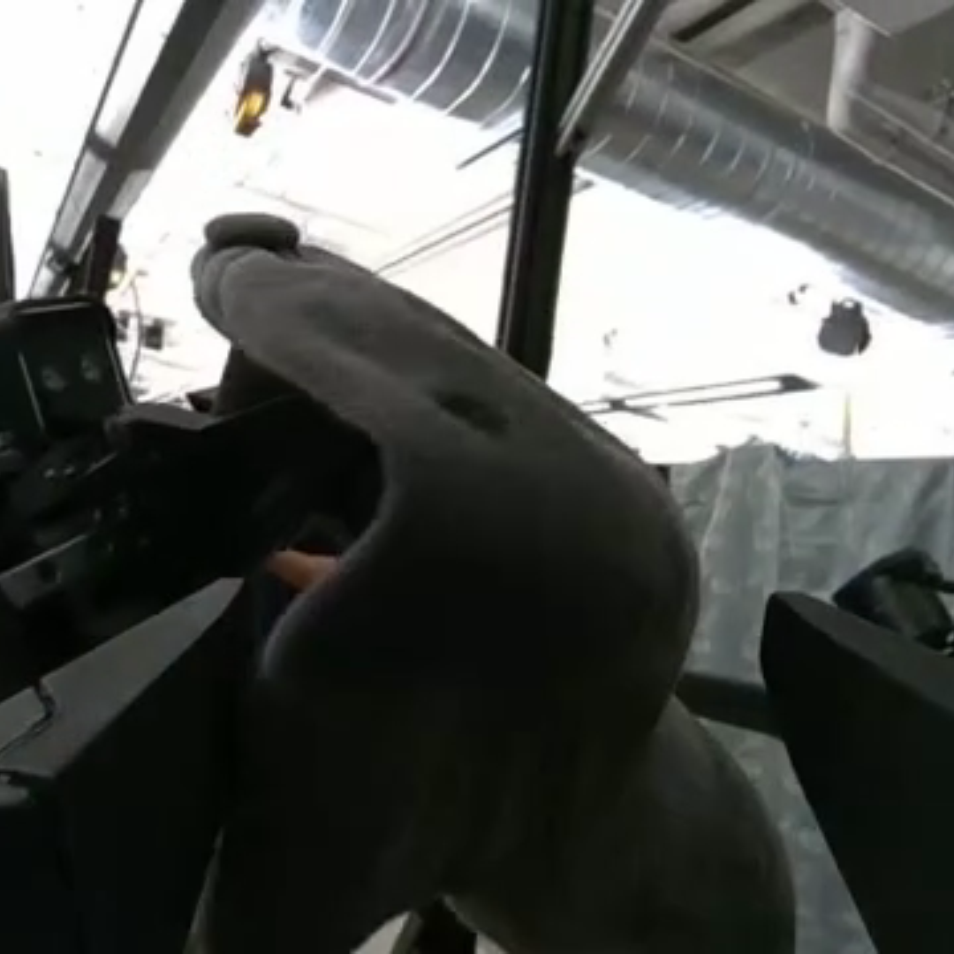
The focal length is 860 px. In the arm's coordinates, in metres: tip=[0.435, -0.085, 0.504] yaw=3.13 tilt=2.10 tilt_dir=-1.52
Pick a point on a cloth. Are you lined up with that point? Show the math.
Cloth: pixel (483, 767)
Spot straight below the gripper: (541, 634)
Gap right in the picture ≈ -0.006 m
Gap up in the picture ≈ 0.001 m
Picture right, in the arm's axes = (cos(yaw), sin(yaw)) = (cos(3.13), sin(3.13)) = (-1.000, 0.012)
Picture up, in the arm's axes = (-sin(yaw), cos(yaw)) = (-0.012, -1.000)
Move = gap right × picture right + gap up × picture up = -0.006 × (-1.000, 0.012) + 0.001 × (-0.012, -1.000) = (0.006, -0.001) m
Goal = tip + move = (0.435, -0.085) + (0.006, -0.001) = (0.441, -0.086) m
Length of the move = √(0.006² + (-0.001)²) = 0.006 m
Lined up (within 0.02 m)? 0.006 < 0.02, so yes
